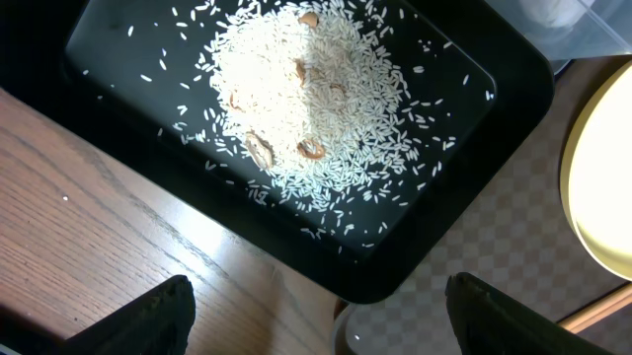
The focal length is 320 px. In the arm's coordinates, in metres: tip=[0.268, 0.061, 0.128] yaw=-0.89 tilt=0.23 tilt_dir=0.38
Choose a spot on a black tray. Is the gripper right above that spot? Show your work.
Black tray: pixel (490, 54)
Spot straight below the gripper: (304, 181)
Error right in the picture ≈ 0.117 m
Error up in the picture ≈ 0.086 m
Picture right, in the arm's axes = (cos(yaw), sin(yaw)) = (cos(-0.89), sin(-0.89)) = (0.629, -0.777)
Picture up, in the arm's axes = (-sin(yaw), cos(yaw)) = (0.777, 0.629)
Move = error right · picture right + error up · picture up = 0.117 · (0.629, -0.777) + 0.086 · (0.777, 0.629) = (0.140, -0.037) m
Goal = tip + move = (0.268, 0.061) + (0.140, -0.037) = (0.408, 0.024) m
Length of the move = √(0.140² + (-0.037)²) = 0.145 m
Lined up (within 0.02 m)? 0.145 ≥ 0.02, so no
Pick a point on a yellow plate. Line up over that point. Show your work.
Yellow plate: pixel (595, 174)
Spot straight below the gripper: (304, 181)
Error right in the picture ≈ 0.216 m
Error up in the picture ≈ 0.006 m
Picture right, in the arm's axes = (cos(yaw), sin(yaw)) = (cos(-0.89), sin(-0.89)) = (0.629, -0.777)
Picture up, in the arm's axes = (-sin(yaw), cos(yaw)) = (0.777, 0.629)
Move = error right · picture right + error up · picture up = 0.216 · (0.629, -0.777) + 0.006 · (0.777, 0.629) = (0.141, -0.164) m
Goal = tip + move = (0.268, 0.061) + (0.141, -0.164) = (0.409, -0.103) m
Length of the move = √(0.141² + (-0.164)²) = 0.216 m
Already lined up (within 0.02 m)? 0.216 ≥ 0.02, so no
